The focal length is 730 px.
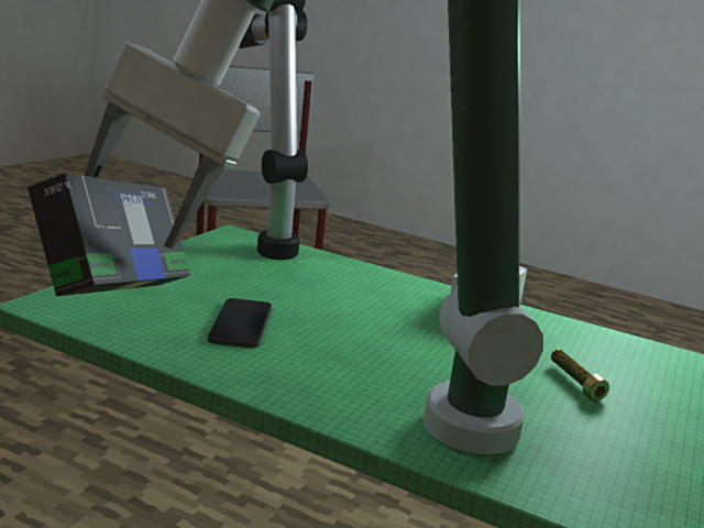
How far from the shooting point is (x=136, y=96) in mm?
636

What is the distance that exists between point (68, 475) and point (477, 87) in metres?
1.48

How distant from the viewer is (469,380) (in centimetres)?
77.8

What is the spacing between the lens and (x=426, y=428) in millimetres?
812

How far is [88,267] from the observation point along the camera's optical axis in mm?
576

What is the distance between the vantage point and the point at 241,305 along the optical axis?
3.487ft

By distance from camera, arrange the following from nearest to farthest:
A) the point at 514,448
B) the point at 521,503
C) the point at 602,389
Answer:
the point at 521,503
the point at 514,448
the point at 602,389

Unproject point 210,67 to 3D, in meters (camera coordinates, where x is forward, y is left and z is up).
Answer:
(0.622, 0.120, 0.167)

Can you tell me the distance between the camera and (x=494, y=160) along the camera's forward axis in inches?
26.93

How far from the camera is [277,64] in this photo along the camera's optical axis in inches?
47.73

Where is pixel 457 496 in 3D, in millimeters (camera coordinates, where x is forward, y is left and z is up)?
(729, -104, -231)

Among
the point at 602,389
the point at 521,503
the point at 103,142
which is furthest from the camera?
the point at 602,389

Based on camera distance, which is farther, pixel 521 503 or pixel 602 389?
pixel 602 389

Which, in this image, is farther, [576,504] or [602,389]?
[602,389]

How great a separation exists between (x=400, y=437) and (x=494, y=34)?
0.42 m

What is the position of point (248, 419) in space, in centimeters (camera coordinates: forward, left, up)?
(83.1, 11.8, -17.6)

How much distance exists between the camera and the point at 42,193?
0.58m

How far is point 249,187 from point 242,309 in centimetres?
160.4

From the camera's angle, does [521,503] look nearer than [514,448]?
Yes

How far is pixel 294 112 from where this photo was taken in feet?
4.05

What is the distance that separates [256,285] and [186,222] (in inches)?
20.52

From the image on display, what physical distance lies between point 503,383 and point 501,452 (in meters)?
0.08

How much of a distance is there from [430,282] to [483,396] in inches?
19.55
